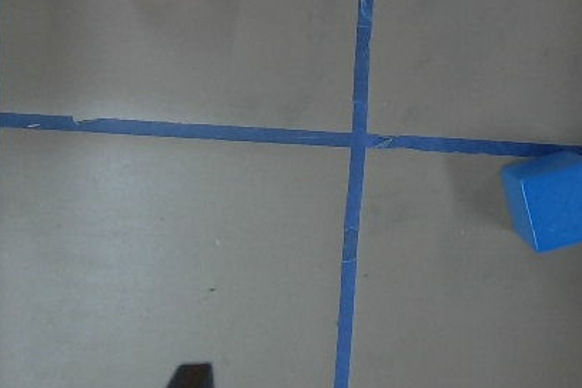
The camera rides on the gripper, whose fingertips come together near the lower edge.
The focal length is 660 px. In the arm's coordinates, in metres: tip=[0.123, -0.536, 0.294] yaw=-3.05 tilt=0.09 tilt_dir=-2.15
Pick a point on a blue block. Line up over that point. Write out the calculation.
Blue block: pixel (554, 193)
Going straight down, the gripper lands at: (357, 203)
Error right in the image: about 0.119 m
Error up in the image: about 0.010 m
Image right, in the arm's axes = (cos(yaw), sin(yaw)) = (cos(-3.05), sin(-3.05)) = (-0.996, -0.091)
Image up, in the arm's axes = (-sin(yaw), cos(yaw)) = (0.091, -0.996)
Move = error right * image right + error up * image up = 0.119 * (-0.996, -0.091) + 0.010 * (0.091, -0.996) = (-0.118, -0.021) m
Goal = tip + move = (0.123, -0.536) + (-0.118, -0.021) = (0.005, -0.557) m
Distance to move = sqrt((-0.118)^2 + (-0.021)^2) = 0.120 m
Already lined up (within 0.02 m)? 0.120 >= 0.02, so no
